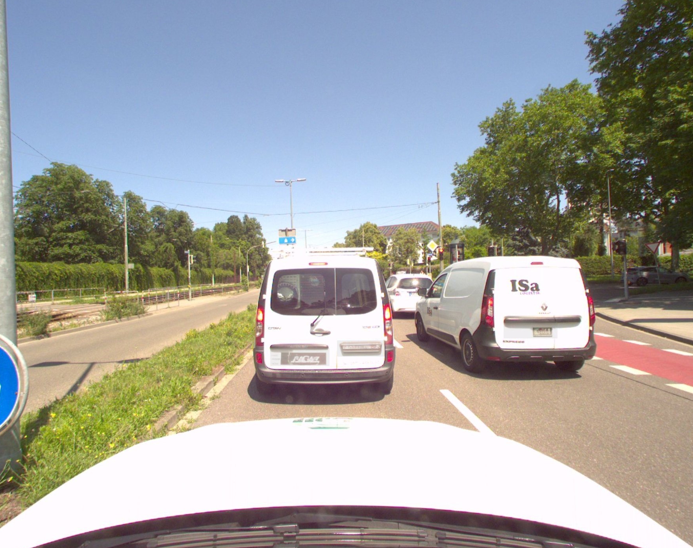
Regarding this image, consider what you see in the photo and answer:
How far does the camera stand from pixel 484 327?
5665mm

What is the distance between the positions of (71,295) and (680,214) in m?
41.3

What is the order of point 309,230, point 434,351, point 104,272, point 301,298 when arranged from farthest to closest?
1. point 309,230
2. point 104,272
3. point 434,351
4. point 301,298

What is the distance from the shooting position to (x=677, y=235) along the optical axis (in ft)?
70.7

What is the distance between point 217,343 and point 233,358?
0.82m

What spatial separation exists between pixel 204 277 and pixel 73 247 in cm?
3419

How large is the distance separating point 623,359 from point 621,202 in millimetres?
38588

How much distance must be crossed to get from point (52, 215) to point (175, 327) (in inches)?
1584

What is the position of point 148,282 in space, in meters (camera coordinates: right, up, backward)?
(-25.19, -1.06, -46.24)

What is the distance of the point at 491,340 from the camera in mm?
5632

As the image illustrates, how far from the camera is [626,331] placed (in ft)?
33.2

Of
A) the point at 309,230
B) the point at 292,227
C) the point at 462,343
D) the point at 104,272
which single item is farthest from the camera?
the point at 309,230

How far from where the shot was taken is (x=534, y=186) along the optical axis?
41983 mm

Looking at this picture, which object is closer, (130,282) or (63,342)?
(63,342)

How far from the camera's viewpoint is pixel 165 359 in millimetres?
5932

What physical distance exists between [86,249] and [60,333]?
33.6m

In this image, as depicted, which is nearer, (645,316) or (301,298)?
(301,298)

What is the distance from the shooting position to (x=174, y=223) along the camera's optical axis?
6442cm

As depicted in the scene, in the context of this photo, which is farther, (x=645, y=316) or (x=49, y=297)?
(x=49, y=297)

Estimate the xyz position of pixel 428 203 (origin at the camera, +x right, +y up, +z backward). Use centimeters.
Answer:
(830, 726, -4069)

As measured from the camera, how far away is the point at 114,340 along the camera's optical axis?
9.54m

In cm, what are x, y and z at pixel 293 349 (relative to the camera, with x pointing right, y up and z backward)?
(-65, -88, -445)

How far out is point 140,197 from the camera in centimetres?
4214
